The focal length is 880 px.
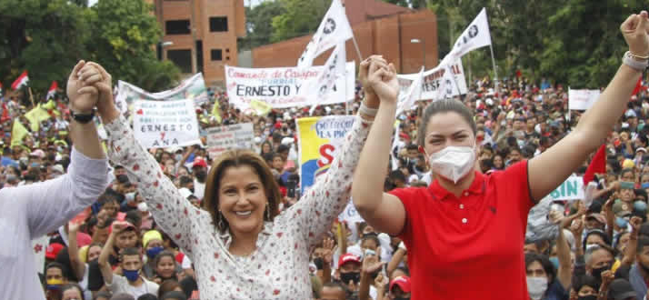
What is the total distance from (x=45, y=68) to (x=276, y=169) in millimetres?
33312

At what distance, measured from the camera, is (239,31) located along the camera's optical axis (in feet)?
232

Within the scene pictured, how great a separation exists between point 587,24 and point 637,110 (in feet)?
21.6

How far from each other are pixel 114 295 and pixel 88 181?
3191 mm

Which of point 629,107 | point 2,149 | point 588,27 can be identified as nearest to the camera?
point 2,149

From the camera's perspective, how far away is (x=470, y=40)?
57.8 feet

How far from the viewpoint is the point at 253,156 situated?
282cm

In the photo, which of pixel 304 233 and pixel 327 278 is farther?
pixel 327 278

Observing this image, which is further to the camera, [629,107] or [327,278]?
[629,107]

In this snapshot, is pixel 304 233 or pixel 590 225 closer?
pixel 304 233

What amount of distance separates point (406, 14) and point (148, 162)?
175 ft

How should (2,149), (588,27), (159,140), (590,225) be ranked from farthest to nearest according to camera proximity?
(588,27) > (2,149) > (159,140) > (590,225)

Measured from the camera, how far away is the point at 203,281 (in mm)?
2686

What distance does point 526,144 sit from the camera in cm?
1595

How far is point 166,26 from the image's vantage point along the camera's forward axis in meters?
69.9

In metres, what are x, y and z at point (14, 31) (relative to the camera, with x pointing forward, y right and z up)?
(44.76, -15.85, 6.07)

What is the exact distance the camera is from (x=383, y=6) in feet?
207

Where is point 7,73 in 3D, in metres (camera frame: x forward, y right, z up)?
(45.19, -16.41, 3.97)

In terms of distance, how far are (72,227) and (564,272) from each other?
404 centimetres

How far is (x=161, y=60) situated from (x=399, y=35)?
20.4 m

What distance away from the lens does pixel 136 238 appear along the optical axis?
26.5 feet

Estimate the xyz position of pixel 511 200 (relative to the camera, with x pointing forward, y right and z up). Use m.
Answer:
(2.55, 0.54, -0.15)

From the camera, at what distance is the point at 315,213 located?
2.74 meters
